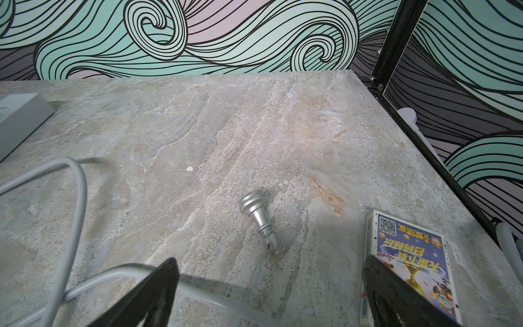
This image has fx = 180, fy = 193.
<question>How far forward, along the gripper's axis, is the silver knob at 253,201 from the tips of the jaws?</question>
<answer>8 cm in the pointing direction.</answer>
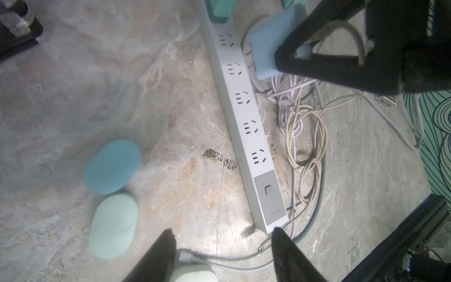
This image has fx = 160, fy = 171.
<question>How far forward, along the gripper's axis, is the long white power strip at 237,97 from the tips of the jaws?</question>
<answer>17 cm in the pointing direction.</answer>
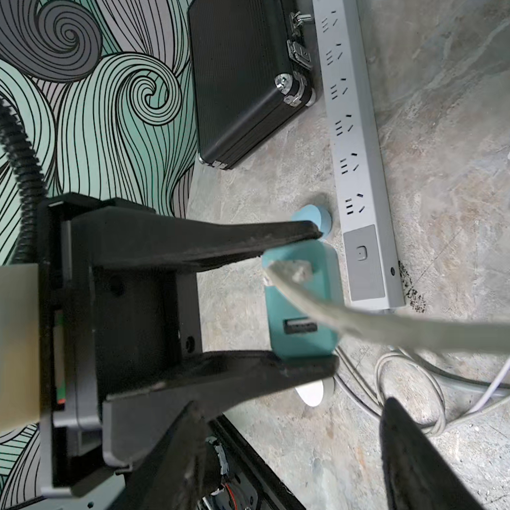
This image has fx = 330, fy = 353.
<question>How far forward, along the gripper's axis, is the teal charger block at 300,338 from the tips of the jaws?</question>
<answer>3 cm in the pointing direction.</answer>
